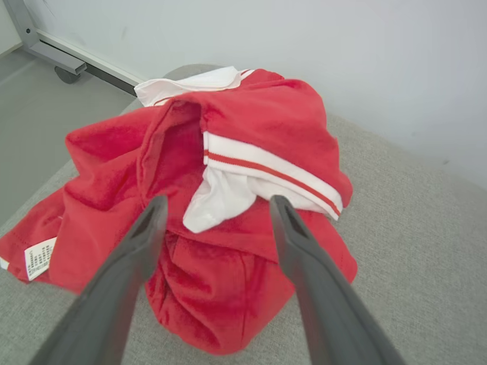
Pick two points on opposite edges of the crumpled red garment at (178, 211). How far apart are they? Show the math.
True span ≈ 17.7 cm
Opposite edges: (120, 115), (254, 335)
Span in pixels = √((254 - 120)² + (335 - 115)²) = 258 px
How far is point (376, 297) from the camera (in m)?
0.203
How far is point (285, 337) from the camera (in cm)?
18.4
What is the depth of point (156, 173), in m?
0.157
